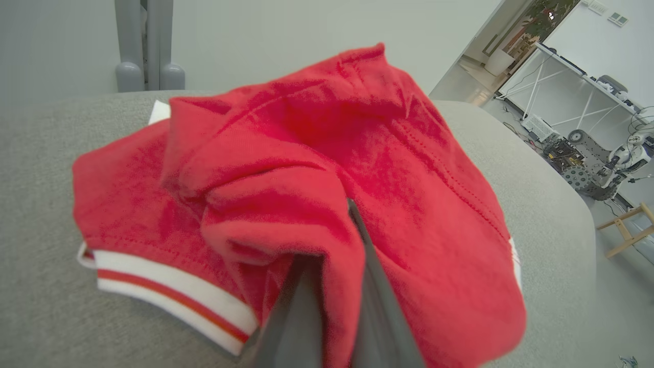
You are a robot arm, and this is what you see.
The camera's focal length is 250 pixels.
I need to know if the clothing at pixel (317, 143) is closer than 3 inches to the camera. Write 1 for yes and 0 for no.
0
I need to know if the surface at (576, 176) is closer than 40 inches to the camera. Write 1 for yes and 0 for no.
0
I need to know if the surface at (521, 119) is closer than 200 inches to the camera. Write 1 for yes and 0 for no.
1
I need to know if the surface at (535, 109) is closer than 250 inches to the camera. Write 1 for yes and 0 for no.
1
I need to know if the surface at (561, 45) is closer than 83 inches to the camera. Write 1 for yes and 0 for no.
0
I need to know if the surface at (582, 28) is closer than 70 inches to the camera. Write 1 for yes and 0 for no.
0
